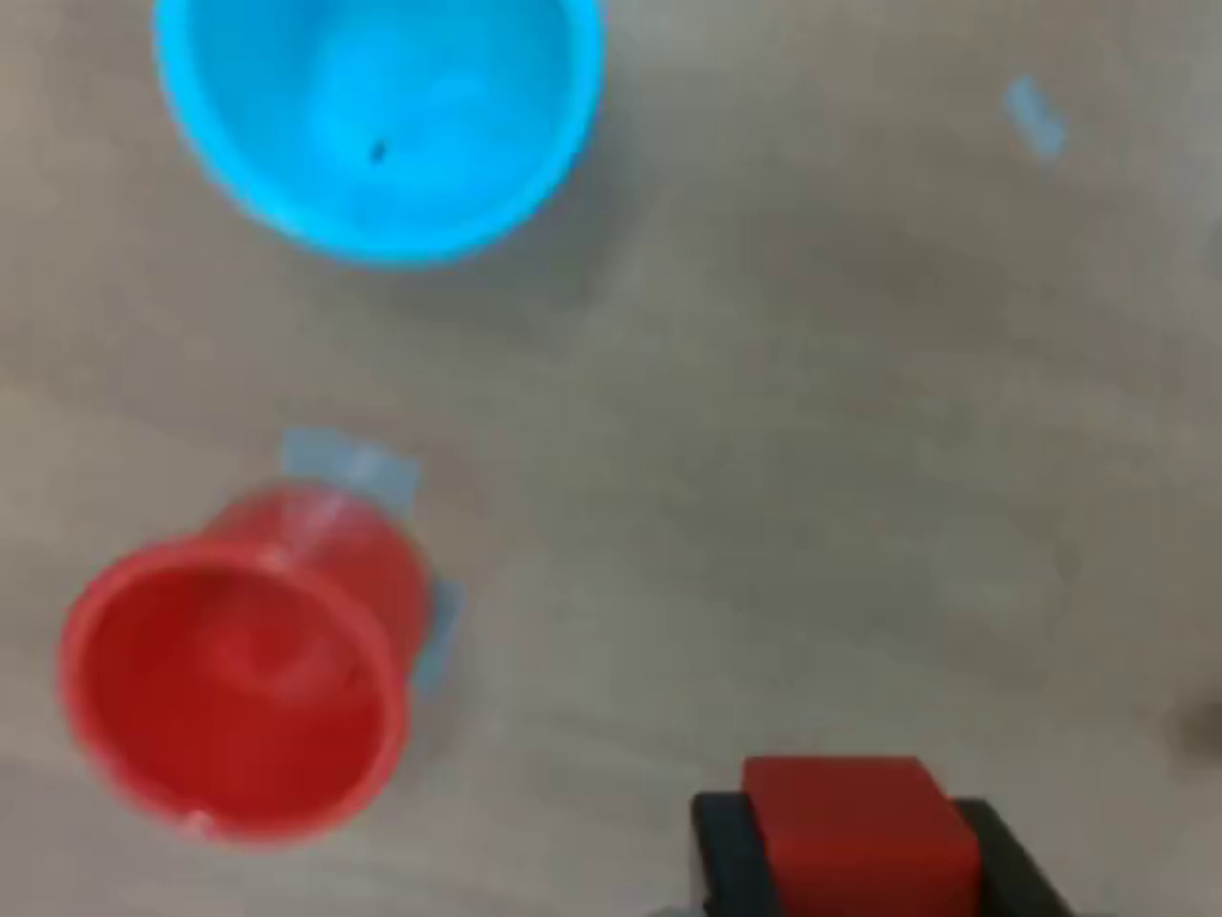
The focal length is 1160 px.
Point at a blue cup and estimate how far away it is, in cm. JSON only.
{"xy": [380, 111], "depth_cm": 33.2}
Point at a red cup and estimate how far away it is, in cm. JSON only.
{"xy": [231, 665], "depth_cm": 39.2}
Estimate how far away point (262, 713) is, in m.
0.385
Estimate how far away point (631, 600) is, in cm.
38.2
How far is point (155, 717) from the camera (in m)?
0.356
